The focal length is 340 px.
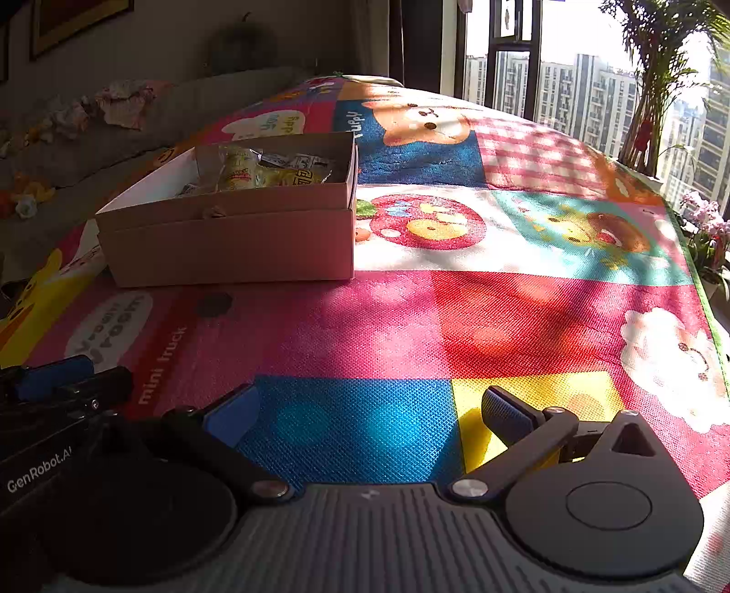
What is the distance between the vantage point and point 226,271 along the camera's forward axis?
0.725 feet

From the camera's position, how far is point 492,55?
258.9 cm

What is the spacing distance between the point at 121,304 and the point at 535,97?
3.209 meters

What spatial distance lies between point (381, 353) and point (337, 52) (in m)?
1.567

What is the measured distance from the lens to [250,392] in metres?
0.123

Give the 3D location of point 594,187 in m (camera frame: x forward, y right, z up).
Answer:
(0.389, 0.323, 0.172)

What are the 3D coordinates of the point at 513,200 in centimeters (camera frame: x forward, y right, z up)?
(36.3, 17.1, 12.7)

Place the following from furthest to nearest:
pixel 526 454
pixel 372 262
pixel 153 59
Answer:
pixel 153 59
pixel 372 262
pixel 526 454

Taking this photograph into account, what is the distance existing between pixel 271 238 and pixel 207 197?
1.98 inches

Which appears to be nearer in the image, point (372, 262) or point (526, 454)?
point (526, 454)

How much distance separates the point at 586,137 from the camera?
194.9cm

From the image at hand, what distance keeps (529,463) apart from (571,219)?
1.169 ft

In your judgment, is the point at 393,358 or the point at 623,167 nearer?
the point at 393,358

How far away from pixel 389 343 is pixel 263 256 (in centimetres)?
10.2

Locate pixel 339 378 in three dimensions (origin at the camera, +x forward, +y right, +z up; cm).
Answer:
(16.6, -1.5, -3.5)

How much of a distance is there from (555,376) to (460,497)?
0.138m

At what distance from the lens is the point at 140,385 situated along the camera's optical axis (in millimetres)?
155

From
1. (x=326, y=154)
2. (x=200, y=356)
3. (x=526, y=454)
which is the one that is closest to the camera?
(x=526, y=454)

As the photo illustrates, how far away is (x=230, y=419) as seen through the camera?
0.103m

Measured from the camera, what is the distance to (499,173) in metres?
0.396

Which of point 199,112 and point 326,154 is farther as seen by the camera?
point 199,112

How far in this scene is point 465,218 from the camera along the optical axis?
0.317 meters

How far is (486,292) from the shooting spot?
221mm
